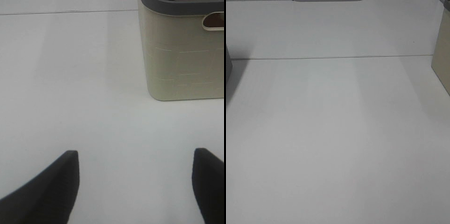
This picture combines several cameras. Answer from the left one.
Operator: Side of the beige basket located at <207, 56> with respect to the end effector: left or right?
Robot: Right
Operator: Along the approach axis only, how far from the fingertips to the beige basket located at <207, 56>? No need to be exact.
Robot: 12 inches
